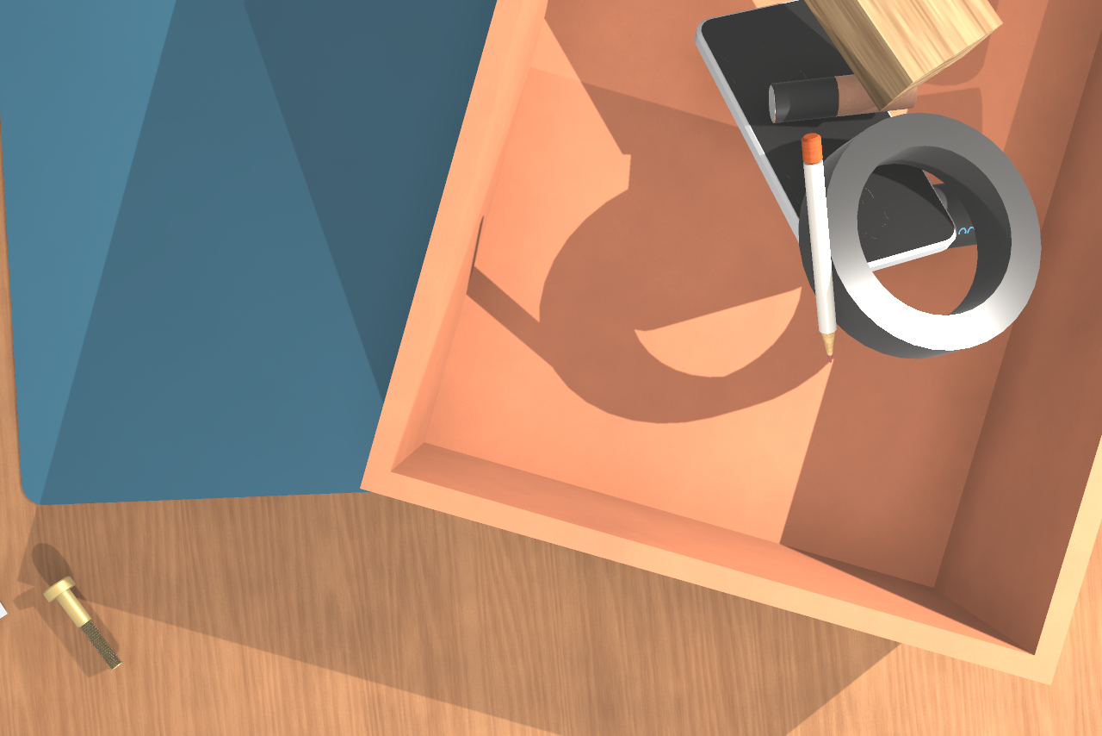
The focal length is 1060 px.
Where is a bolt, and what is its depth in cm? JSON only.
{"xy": [81, 619], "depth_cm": 55.3}
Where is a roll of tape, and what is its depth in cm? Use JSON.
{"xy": [988, 211], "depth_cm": 48.2}
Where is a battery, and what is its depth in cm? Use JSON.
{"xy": [826, 99], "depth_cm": 48.8}
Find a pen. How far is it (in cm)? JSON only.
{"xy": [820, 238], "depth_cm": 43.8}
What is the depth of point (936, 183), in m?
0.552
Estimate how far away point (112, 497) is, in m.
0.561
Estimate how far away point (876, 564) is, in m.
0.559
